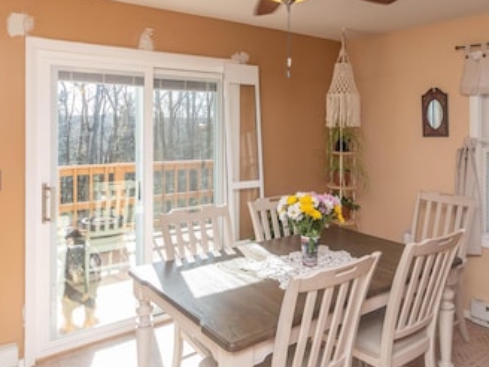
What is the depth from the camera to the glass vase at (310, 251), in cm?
236.3
